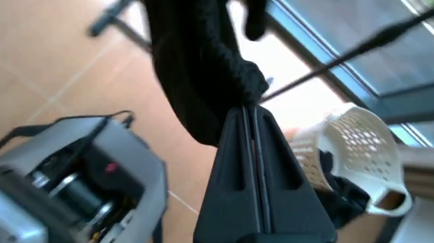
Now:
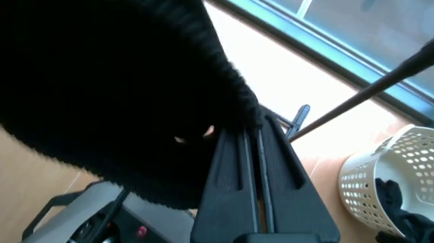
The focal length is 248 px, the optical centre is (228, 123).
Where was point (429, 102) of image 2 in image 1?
[367, 91]
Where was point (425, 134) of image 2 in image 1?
[360, 114]
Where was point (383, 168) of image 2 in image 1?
[324, 140]
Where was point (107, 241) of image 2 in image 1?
[73, 175]
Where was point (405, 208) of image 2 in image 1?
[335, 172]
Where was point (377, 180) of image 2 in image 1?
[319, 149]
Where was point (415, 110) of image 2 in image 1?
[356, 97]
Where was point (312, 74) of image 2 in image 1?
[279, 50]
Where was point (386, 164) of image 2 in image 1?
[326, 138]
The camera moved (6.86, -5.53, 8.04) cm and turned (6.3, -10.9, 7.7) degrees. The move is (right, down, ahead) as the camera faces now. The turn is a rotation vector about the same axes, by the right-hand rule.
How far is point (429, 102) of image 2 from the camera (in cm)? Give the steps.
Match in image 1: (367, 91)
Lens distortion: small
With the camera's turn undone = (367, 91) rotated by (-6.3, 10.9, -7.7) degrees = (430, 92)
Shift in y = 92 - 102 = -10 px
Pixels from centre = 92 - 123 = -31 px
Depth = (focal length * move down - pixels from centre * move ahead) / shift = (248 * (-5.53) - (-31) * 8.04) / (-10) = (-1371.44 - (-249.24)) / (-10) = -1122.2 / (-10) = 112.2 cm
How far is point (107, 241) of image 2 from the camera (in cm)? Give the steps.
Match in image 1: (73, 175)
Lens distortion: small
With the camera's turn undone = (73, 175) rotated by (-6.3, 10.9, -7.7) degrees = (138, 214)
Shift in x = 138 - 107 = 31 px
Pixels from centre = 138 - 228 = -90 px
Depth = (focal length * move right - pixels from centre * move ahead) / shift = (248 * 6.86 - (-90) * 8.04) / 31 = (1701.28 - (-723.6)) / 31 = 2424.88 / 31 = 78.2 cm
